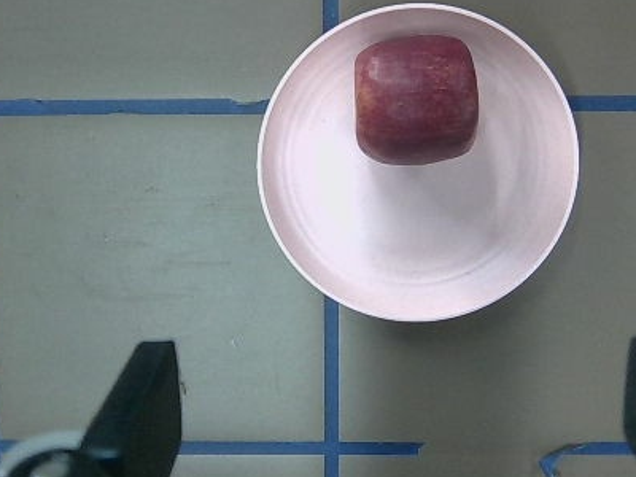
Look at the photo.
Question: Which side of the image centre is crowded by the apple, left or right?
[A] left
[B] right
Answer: B

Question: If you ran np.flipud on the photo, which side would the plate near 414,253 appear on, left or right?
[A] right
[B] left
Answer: A

